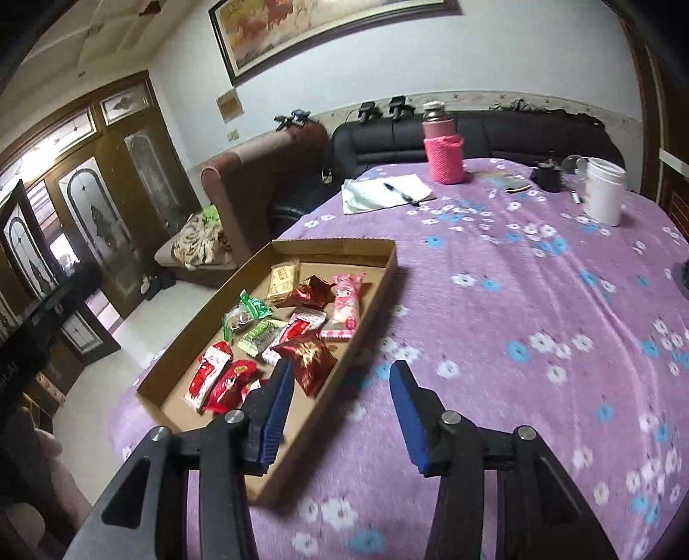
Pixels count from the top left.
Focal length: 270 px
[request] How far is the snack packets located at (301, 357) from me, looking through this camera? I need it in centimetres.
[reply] 21.6 centimetres.
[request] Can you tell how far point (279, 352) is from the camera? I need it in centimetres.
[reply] 23.5 centimetres.
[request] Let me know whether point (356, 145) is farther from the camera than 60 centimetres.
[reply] Yes.
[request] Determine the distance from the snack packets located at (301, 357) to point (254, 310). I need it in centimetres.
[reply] 11.6 centimetres.
